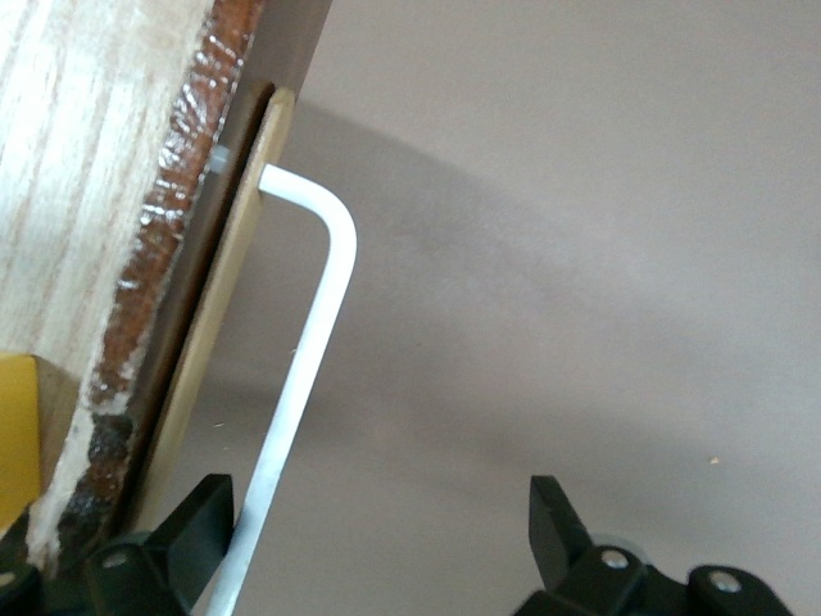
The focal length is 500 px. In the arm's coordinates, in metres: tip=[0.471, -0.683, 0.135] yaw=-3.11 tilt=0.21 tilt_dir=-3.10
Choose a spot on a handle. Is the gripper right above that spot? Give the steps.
Handle: pixel (302, 371)
Going straight down, the gripper lands at: (350, 397)
Offset right in the picture ≈ -0.024 m
Offset up in the picture ≈ 0.049 m
Picture right, in the arm's axes = (cos(yaw), sin(yaw)) = (cos(-3.11), sin(-3.11)) = (-1.000, -0.032)
Picture up, in the arm's axes = (-sin(yaw), cos(yaw)) = (0.032, -1.000)
Move = offset right × picture right + offset up × picture up = -0.024 × (-1.000, -0.032) + 0.049 × (0.032, -1.000) = (0.026, -0.048) m
Goal = tip + move = (0.471, -0.683) + (0.026, -0.048) = (0.497, -0.731) m
Distance to move = √(0.026² + (-0.048)²) = 0.055 m
Lined up (within 0.02 m)? 0.055 ≥ 0.02, so no
